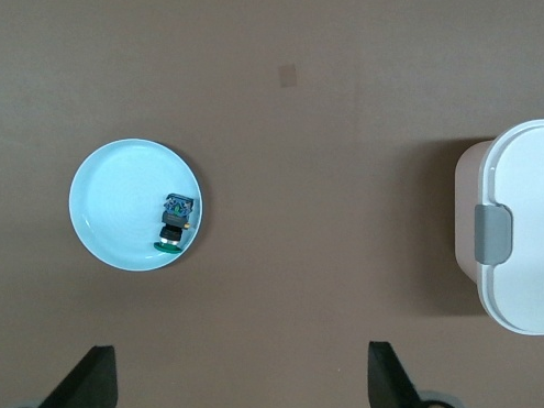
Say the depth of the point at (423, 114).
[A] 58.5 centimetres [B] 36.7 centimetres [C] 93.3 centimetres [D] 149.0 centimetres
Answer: A
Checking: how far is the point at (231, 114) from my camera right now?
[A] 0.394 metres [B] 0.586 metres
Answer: B
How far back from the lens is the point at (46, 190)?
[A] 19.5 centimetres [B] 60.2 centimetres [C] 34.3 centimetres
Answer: B
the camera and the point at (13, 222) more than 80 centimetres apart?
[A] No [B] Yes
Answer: A
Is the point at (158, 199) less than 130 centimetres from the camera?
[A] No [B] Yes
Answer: B
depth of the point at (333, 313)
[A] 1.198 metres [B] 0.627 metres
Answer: B
